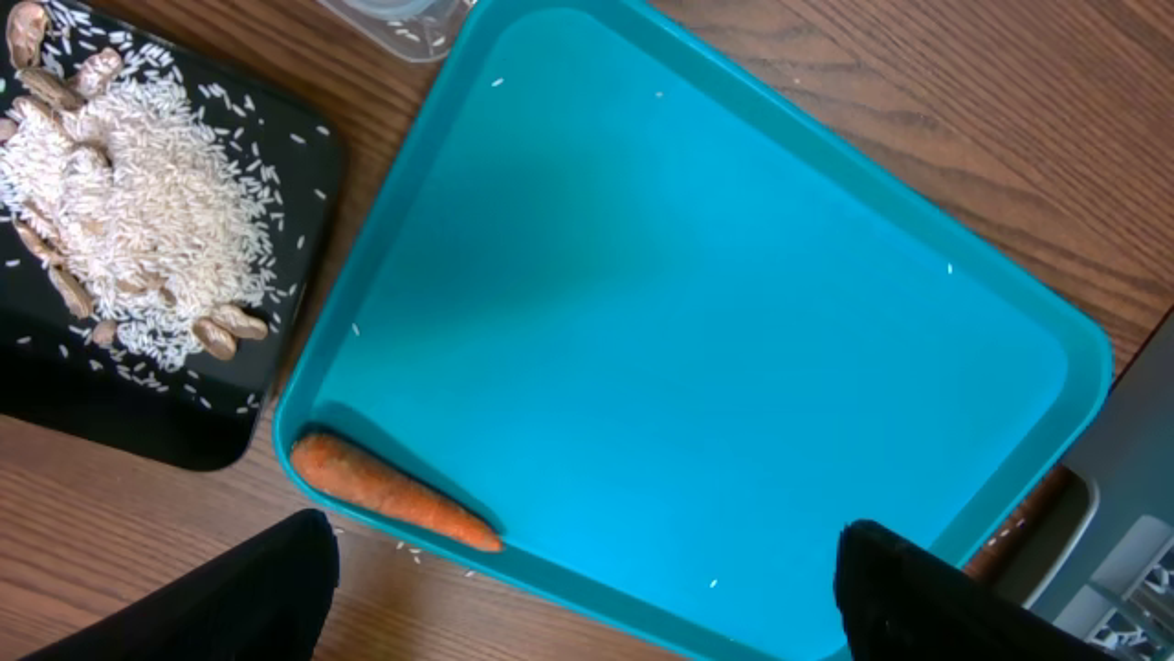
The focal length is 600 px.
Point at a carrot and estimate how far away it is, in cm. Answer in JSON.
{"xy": [336, 467], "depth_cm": 30.5}
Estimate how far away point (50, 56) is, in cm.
25.8
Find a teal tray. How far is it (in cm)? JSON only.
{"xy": [699, 357], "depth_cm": 33.1}
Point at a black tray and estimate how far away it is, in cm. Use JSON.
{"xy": [79, 401], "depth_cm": 30.0}
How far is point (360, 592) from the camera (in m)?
0.36
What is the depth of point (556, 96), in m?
0.28
